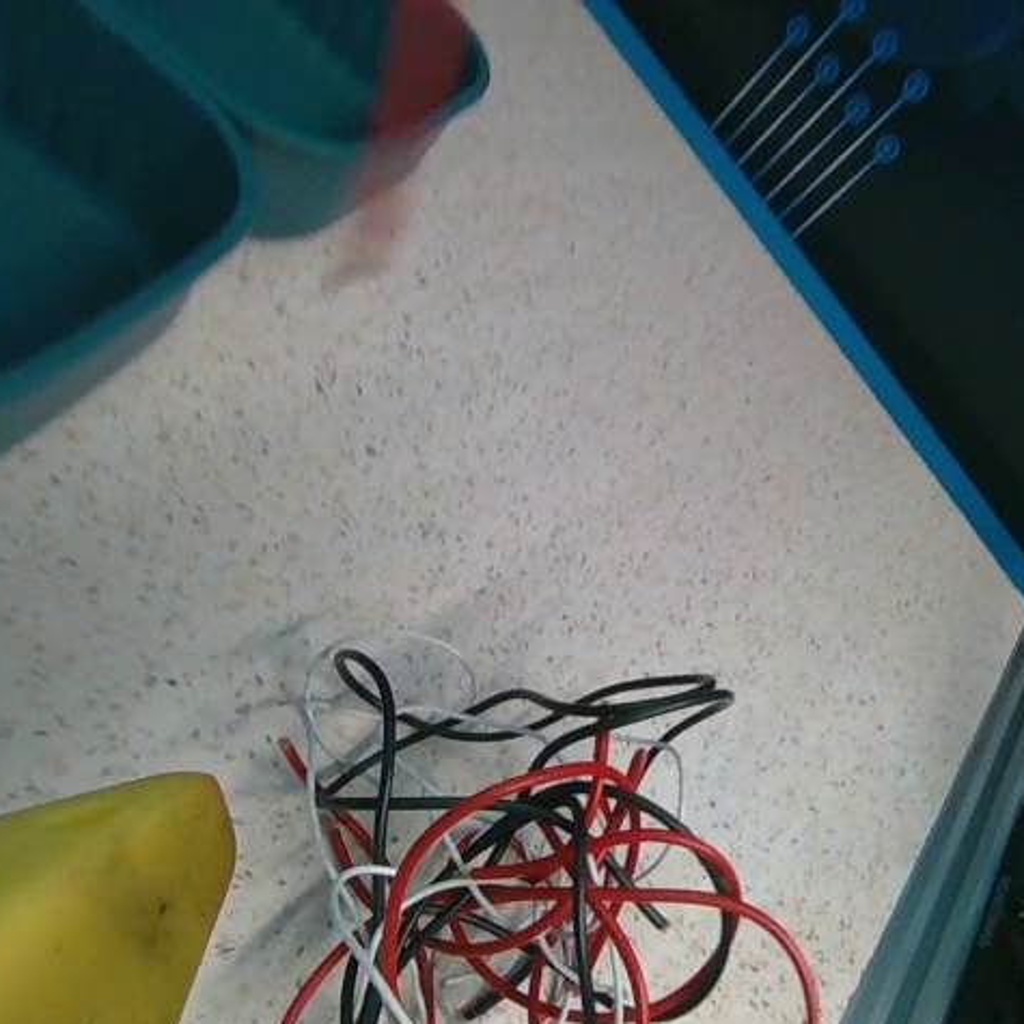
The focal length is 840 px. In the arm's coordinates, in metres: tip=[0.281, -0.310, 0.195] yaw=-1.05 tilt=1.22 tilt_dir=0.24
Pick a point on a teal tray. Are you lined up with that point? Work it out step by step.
Teal tray: pixel (98, 188)
Going straight down, the gripper lands at: (206, 996)
Offset right in the image ~ -0.114 m
Offset up in the image ~ 0.233 m
Image right, in the arm's axes = (cos(yaw), sin(yaw)) = (cos(-1.05), sin(-1.05)) = (0.498, -0.867)
Image up, in the arm's axes = (-sin(yaw), cos(yaw)) = (0.867, 0.498)
Move = offset right * image right + offset up * image up = -0.114 * (0.498, -0.867) + 0.233 * (0.867, 0.498) = (0.145, 0.215) m
Goal = tip + move = (0.281, -0.310) + (0.145, 0.215) = (0.426, -0.095) m
Length of the move = sqrt(0.145**2 + 0.215**2) = 0.259 m
Lined up (within 0.02 m)? 0.259 >= 0.02, so no
